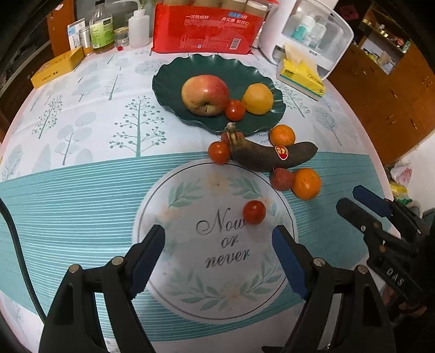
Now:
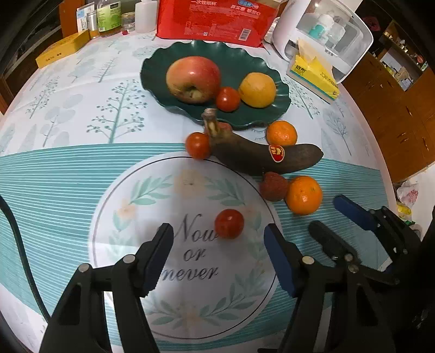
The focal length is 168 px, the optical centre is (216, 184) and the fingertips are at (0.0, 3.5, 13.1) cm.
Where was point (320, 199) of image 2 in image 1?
[319, 186]
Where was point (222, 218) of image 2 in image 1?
[248, 208]
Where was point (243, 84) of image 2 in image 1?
[246, 96]
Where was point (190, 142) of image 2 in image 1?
[213, 150]
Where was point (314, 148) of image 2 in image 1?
[310, 144]
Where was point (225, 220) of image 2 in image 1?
[250, 209]
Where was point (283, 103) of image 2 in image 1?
[279, 107]
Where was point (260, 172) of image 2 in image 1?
[271, 169]
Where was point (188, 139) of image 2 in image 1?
[210, 148]
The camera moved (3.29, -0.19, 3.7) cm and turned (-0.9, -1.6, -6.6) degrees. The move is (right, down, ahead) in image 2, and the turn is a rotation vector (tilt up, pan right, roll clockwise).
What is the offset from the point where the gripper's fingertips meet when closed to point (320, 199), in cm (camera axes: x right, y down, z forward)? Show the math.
Same point in image 1: (319, 186)
Lens distortion: too large to triangulate
Depth: about 16.0 cm
Right of the camera: about 11.5 cm
Down from the camera: about 1.8 cm
From the fingertips = (right, down, depth) - fingertips = (11.5, 1.8, 16.0) - (0.0, 3.5, 13.1) = (11.5, -1.7, 2.9) cm
Between the fingers? no
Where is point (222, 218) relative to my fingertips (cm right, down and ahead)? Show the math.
Same point in image 1: (248, 208)
Lens distortion: small
With the camera's turn undone = (248, 208) rotated by (0.9, 1.6, 6.6) degrees = (250, 209)
Shift in x = 250 - 222 = 28 px
Pixels from centre = 250 - 216 = 34 px
Depth = (focal length * move right - pixels from centre * move ahead) / shift = (168 * 3.29 - 34 * 3.7) / 28 = (552.72 - 125.8) / 28 = 426.92 / 28 = 15.2 cm
Right of the camera = (x - centre x) * depth / focal length = (222 - 216) * 15.2 / 168 = 0.5 cm
Down from the camera = (y - centre y) * depth / focal length = (218 - 184) * 15.2 / 168 = 3.1 cm
From the fingertips = (right, down, depth) - fingertips = (0.5, 3.1, 15.2) - (0.0, 3.5, 13.1) = (0.5, -0.4, 2.1) cm
Between the fingers? no
